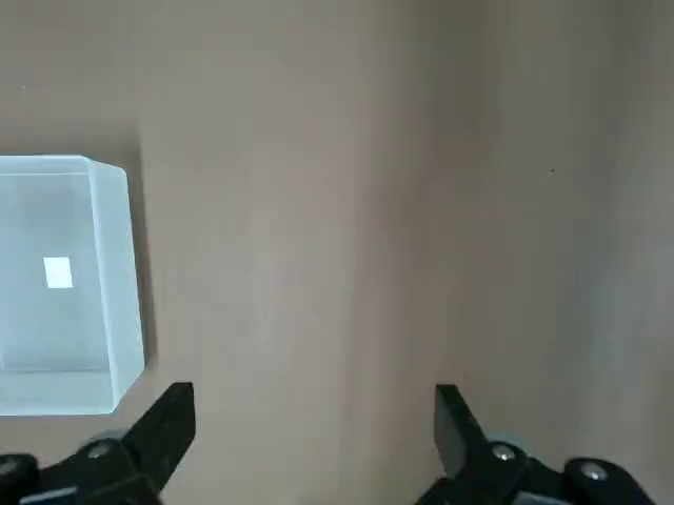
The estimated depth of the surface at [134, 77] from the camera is 54.5 cm.
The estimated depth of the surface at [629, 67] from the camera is 55.1 cm.
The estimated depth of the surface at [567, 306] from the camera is 59.9 cm.
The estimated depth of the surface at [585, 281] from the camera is 59.4 cm.
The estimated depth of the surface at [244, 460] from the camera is 63.0 cm.
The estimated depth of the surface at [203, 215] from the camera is 57.4 cm.
